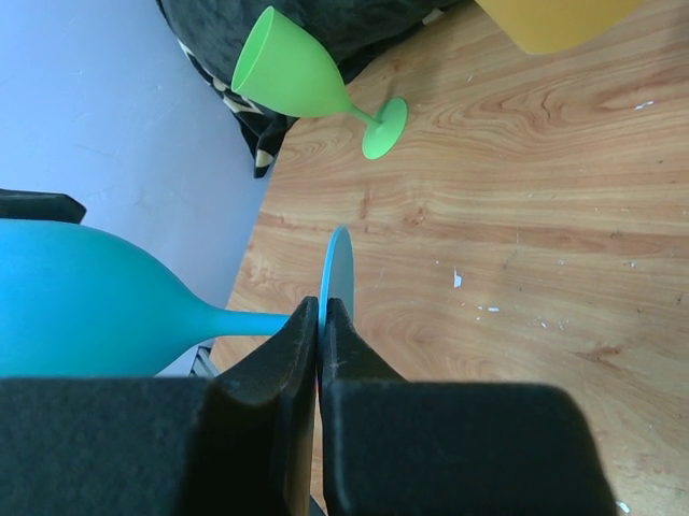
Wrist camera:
**Question:** Do you think the spot at (30, 360) or the spot at (213, 98) is closer to the camera?
**Answer:** The spot at (30, 360).

**Question:** Less than 5.5 inches from the camera: is that where the spot at (284, 386) is? Reply YES or NO.
**Answer:** YES.

**Question:** Depth estimate for the spot at (586, 291), please.
**Answer:** About 9.4 inches.

**Question:** Depth of the spot at (551, 262) from the viewer?
**Answer:** About 10.3 inches.

**Question:** What's the depth to the spot at (598, 220)?
**Answer:** About 9.7 inches.

**Question:** Determine whether the spot at (86, 355) is located at a distance greater than 10 inches from the camera. Reply YES or NO.
**Answer:** NO.

